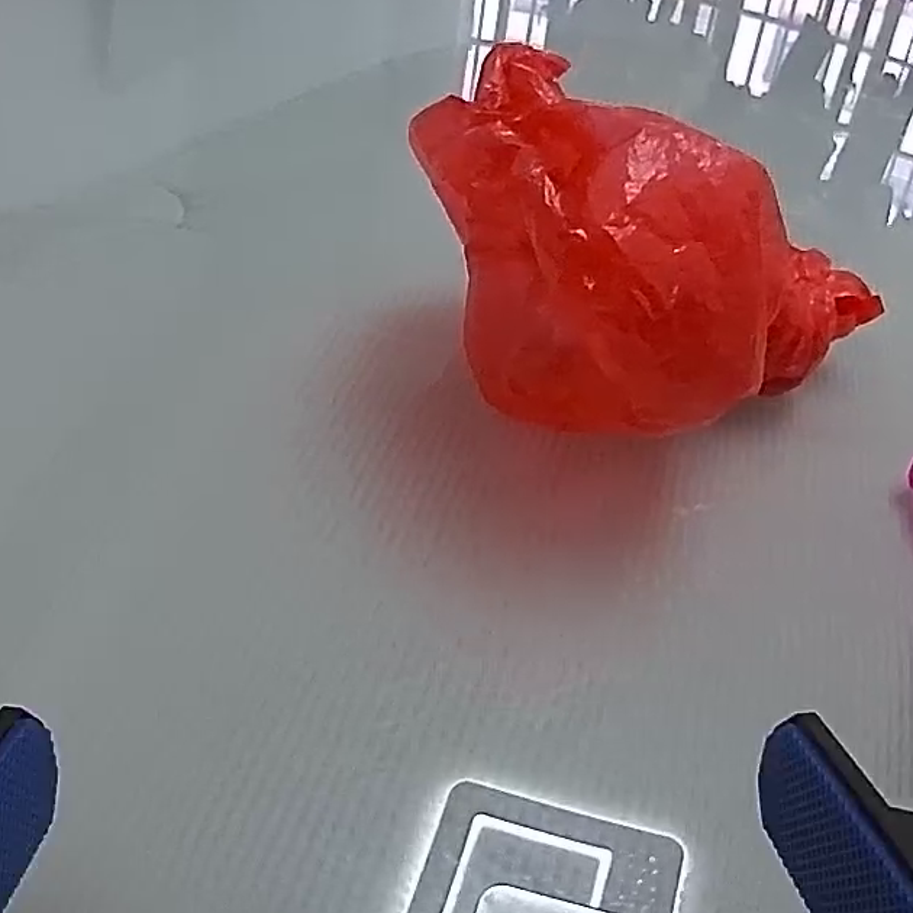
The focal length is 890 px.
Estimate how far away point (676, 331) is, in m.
0.164
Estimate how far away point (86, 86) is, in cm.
38.1
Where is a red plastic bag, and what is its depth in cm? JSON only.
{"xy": [638, 287], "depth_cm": 15.9}
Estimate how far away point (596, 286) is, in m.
0.163
